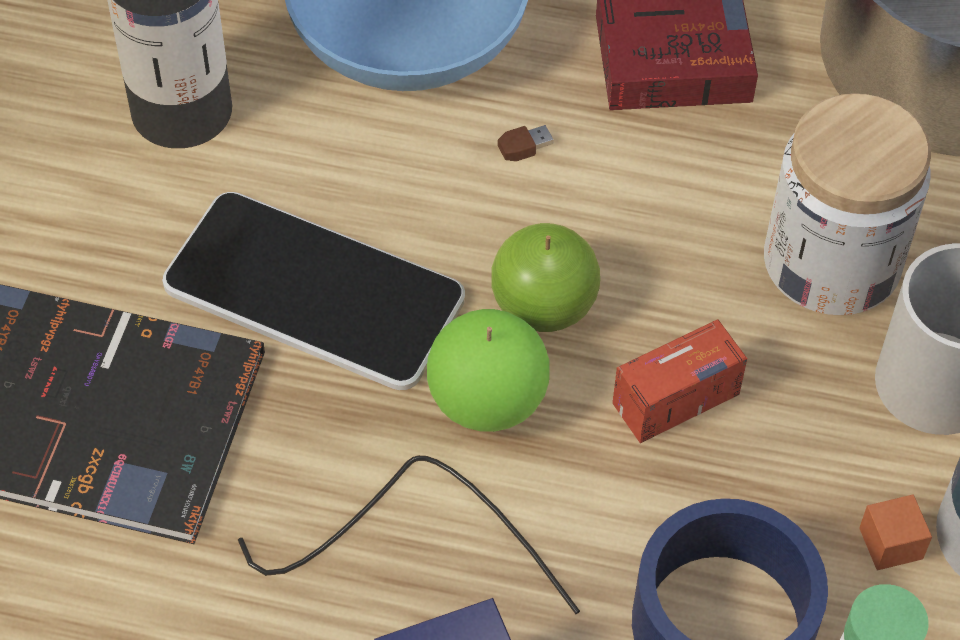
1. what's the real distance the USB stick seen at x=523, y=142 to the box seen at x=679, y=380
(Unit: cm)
19.9
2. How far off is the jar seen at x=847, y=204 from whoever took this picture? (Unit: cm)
107.9
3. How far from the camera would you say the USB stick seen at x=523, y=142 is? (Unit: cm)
121.6
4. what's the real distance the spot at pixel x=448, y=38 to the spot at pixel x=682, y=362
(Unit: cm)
28.5
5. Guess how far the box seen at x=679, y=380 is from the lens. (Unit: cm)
109.4
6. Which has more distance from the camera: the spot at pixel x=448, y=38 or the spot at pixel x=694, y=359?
spot at pixel x=448, y=38
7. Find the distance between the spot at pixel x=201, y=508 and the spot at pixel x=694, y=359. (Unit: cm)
26.9
